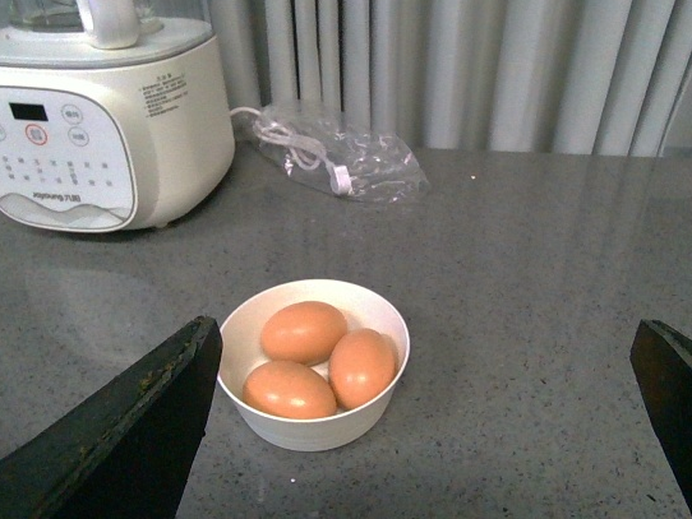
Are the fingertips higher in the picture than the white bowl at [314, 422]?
Yes.
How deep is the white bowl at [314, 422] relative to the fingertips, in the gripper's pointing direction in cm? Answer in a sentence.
Looking down the gripper's axis, the fingertips are behind the white bowl at [314, 422] by 10.1 cm.
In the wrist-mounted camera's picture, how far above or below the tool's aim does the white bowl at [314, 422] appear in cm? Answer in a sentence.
According to the wrist camera, the white bowl at [314, 422] sits relative to the claw's center line at 15.6 cm down.
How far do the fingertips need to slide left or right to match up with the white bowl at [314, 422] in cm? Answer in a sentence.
Compared with the fingertips, the white bowl at [314, 422] sits off to the side by 4.1 cm to the left.
